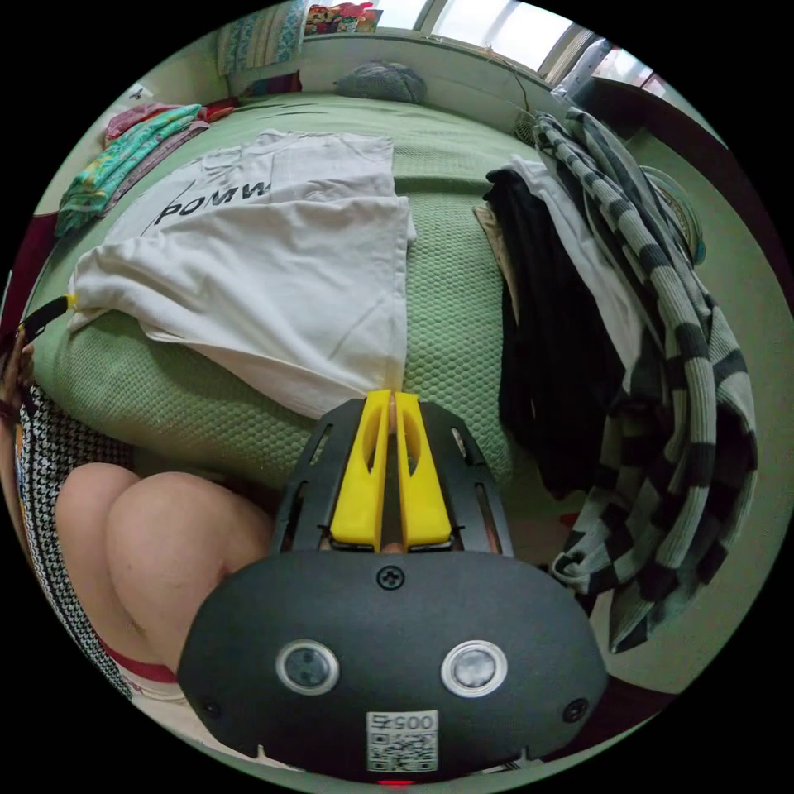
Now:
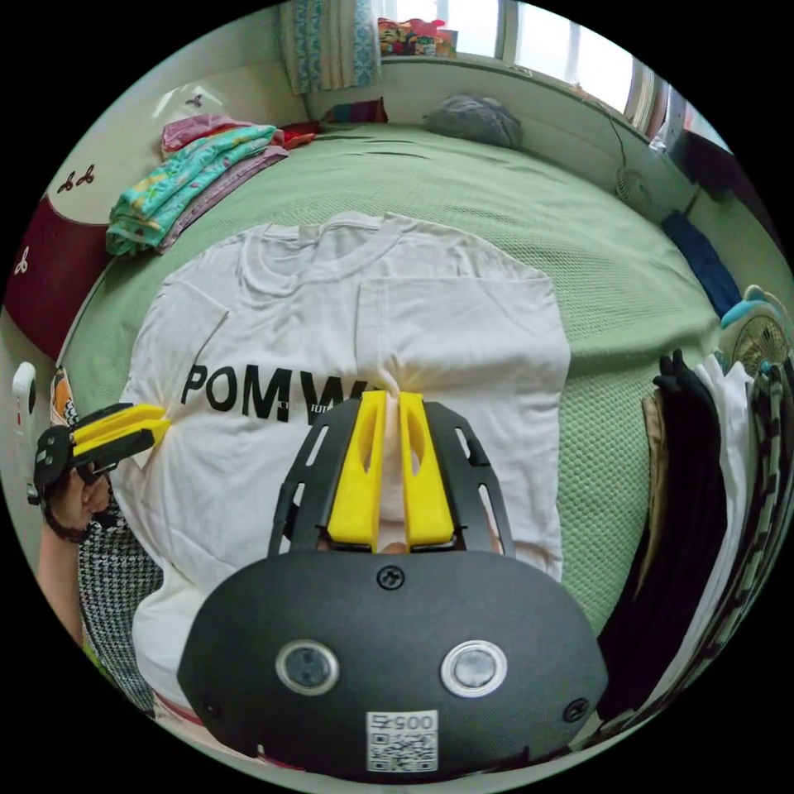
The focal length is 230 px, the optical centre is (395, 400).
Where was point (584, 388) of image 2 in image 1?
[408, 197]
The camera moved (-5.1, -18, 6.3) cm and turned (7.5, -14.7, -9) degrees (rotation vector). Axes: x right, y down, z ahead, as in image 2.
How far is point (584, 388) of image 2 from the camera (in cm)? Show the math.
In image 1: (408, 197)
Lens distortion: too large to triangulate
Depth ≈ 14.9 cm
